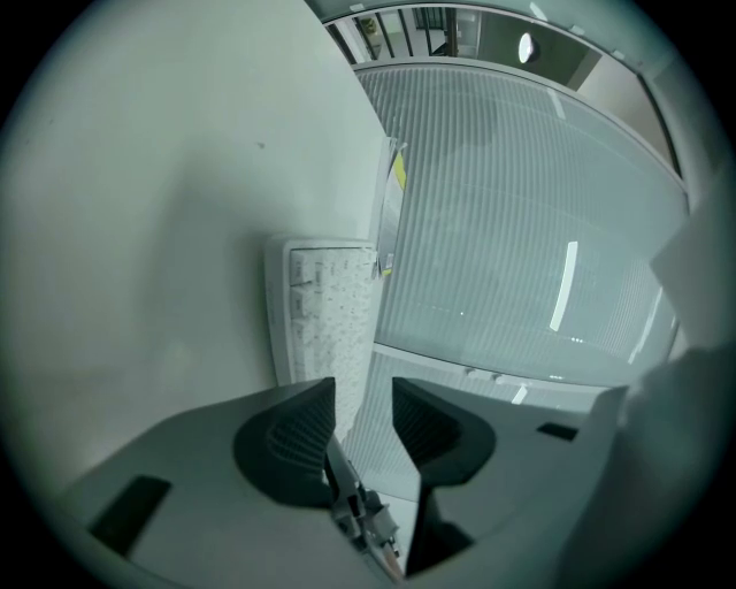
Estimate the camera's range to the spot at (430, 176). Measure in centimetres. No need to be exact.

38 centimetres.

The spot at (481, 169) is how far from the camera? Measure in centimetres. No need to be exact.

34 centimetres.

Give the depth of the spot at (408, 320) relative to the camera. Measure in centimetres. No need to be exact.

49 centimetres.

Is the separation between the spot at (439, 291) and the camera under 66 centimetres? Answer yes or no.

Yes.

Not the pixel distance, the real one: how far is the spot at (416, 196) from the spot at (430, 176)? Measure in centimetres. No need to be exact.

6 centimetres.

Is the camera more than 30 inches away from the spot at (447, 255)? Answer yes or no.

No.

